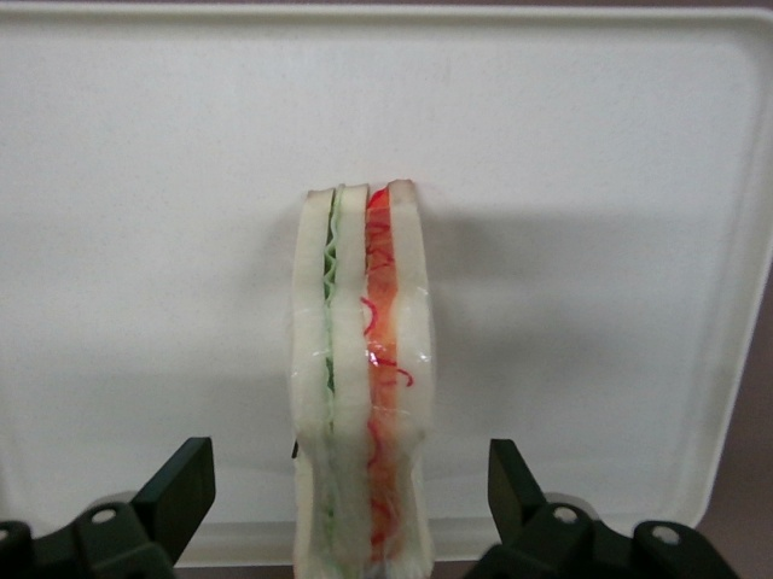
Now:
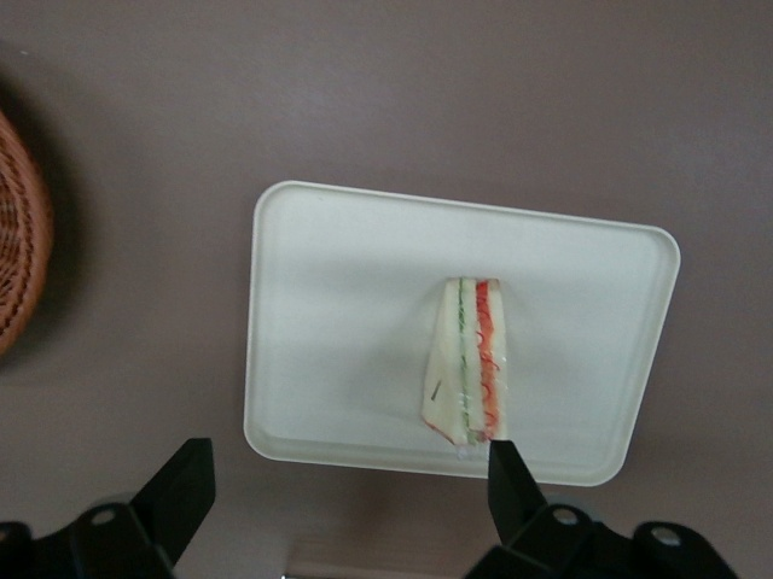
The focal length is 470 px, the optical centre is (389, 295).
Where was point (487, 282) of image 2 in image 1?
[389, 190]
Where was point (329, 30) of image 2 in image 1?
out of view
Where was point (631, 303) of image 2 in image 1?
[702, 200]
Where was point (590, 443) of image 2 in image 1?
[638, 477]
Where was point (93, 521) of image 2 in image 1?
on the gripper
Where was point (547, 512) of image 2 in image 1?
on the gripper
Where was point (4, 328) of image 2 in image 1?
out of view
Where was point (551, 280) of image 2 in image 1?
[528, 170]
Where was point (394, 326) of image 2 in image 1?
[221, 305]
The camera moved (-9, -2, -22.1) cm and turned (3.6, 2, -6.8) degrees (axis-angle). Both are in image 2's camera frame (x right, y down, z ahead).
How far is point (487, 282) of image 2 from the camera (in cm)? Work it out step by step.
In image 1: (389, 190)
Lens distortion: small
With the camera's turn undone = (389, 190) rotated by (-3.6, -2, 6.8) degrees = (383, 220)
Shift in x = 383 - 487 = -104 px
Pixels from centre = 383 - 389 = -6 px
Depth = (focal length · move right - pixels from centre · move ahead) / shift = (470 · (-9) - (-6) · (-22.1)) / (-104) = (-4230 - 132.6) / (-104) = -4362.6 / (-104) = 41.9 cm
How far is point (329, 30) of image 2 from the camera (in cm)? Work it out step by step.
In image 1: out of view, so can't triangulate
Depth ≈ 37.0 cm
